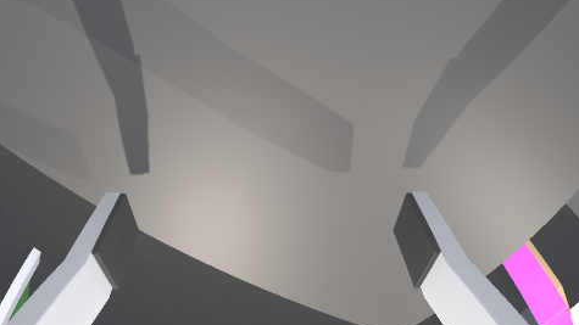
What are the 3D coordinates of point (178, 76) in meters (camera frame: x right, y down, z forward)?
(-0.033, -0.026, 0.086)

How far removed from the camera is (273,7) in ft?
0.259

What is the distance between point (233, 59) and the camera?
0.085 metres

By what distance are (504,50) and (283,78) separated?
0.080m

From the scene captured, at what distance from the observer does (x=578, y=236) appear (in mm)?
1553

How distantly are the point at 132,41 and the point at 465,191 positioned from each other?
0.447 feet

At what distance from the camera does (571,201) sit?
1.155 metres

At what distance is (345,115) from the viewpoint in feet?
0.319

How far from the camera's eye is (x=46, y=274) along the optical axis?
1.284 metres

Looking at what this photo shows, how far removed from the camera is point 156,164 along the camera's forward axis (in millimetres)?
100

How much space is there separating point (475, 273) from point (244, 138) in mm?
79

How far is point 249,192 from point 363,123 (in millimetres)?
47

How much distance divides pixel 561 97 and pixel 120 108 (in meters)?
0.175

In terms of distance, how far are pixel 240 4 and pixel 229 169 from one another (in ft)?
0.177

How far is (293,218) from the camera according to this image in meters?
0.117

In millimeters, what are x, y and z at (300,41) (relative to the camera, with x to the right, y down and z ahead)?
(3, -35, 84)

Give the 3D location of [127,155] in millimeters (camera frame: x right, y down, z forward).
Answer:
(-56, -3, 97)

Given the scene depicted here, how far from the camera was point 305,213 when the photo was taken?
11.7cm
